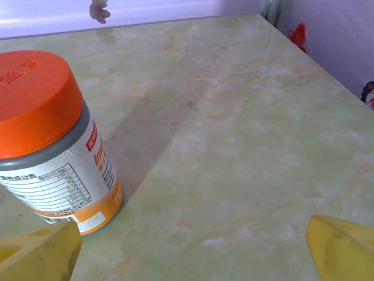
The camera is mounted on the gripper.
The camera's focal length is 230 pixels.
Prompt: The orange-capped bottle at pixel [47, 134] - right of the hand or not?
Response: No.

